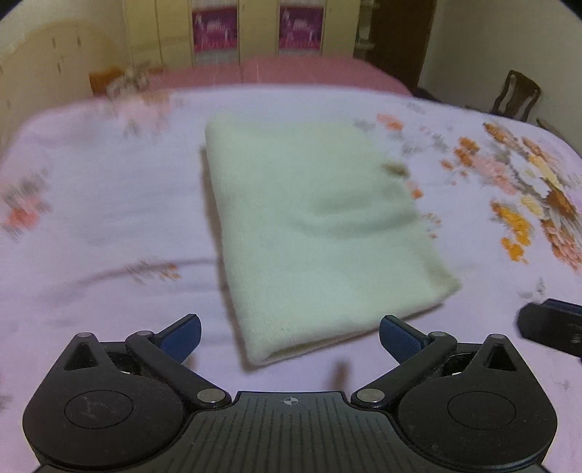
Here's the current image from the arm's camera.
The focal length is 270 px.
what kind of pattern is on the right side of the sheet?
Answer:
a floral print
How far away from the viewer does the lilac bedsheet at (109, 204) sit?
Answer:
Approx. 9.6 inches.
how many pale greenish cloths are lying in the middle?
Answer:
just one
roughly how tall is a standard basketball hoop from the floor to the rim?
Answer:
a standard basketball rim is 10 feet, or about 3.05 metres, off the floor.
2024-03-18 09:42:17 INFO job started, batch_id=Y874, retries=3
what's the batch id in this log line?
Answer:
the batch id is Y874.
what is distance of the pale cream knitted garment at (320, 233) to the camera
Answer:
Approx. 8.3 inches.
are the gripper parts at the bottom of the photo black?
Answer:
yes, the gripper parts at the bottom are black.
